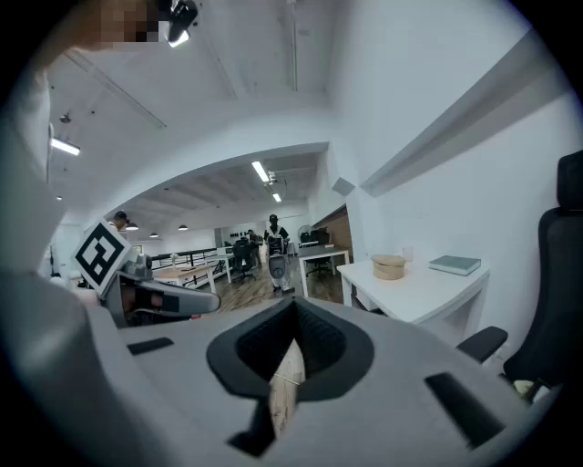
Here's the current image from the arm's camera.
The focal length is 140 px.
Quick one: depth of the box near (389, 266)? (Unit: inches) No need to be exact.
It's roughly 23 inches from the lens.
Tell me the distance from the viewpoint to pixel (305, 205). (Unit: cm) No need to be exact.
Pixel (305, 205) sits about 552 centimetres away.
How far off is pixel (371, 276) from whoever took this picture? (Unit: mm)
It's 703 millimetres away.
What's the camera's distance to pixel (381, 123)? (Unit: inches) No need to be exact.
29 inches, roughly.
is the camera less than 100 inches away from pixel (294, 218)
No.
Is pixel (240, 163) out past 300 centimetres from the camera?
No.
